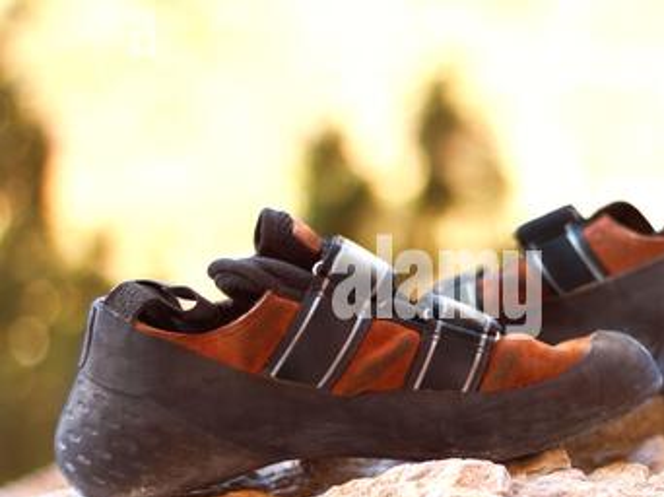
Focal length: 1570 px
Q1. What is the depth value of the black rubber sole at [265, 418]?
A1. 66 cm.

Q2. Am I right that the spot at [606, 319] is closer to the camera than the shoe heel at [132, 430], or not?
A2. Nope.

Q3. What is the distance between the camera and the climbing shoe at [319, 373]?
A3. 66 cm.

